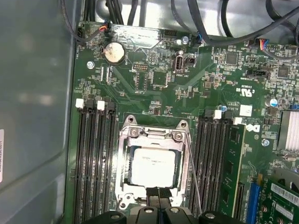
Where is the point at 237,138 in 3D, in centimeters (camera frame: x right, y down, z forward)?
(8.6, 2.6, 19.7)

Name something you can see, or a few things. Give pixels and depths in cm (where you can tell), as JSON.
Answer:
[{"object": "finned heatsink", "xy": [296, 130], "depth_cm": 21.6}, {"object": "thin wire lever", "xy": [193, 172]}, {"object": "cpu", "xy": [153, 167], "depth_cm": 21.2}]

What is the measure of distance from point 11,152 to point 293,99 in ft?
0.877

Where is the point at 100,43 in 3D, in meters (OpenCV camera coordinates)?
(-0.051, -0.072, 0.213)

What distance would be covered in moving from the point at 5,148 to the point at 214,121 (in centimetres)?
17.8

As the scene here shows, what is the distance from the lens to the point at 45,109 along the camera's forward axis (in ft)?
0.526

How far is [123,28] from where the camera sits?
8.40 inches

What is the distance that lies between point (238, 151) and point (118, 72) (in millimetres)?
144

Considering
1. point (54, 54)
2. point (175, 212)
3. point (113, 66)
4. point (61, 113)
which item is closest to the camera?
point (175, 212)

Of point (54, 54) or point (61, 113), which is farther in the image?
point (61, 113)

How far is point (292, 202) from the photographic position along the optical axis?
17.0 centimetres

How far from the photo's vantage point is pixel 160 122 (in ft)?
0.719

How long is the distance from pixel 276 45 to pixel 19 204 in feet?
0.914

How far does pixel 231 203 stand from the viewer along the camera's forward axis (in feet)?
0.646

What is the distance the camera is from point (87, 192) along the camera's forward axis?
0.216 m

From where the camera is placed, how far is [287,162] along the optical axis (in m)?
0.228

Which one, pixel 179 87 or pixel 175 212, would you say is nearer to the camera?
pixel 175 212

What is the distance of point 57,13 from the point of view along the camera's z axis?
164 mm
